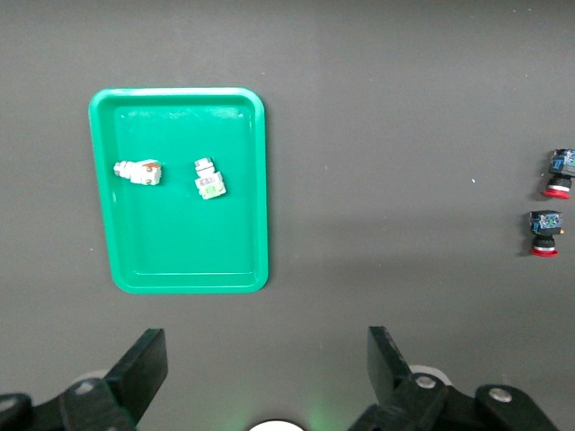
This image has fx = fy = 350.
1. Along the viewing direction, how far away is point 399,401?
9.6 cm
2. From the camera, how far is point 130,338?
64.8 cm
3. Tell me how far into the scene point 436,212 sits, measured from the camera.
59.3 cm
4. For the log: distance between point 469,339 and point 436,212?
26.5 cm
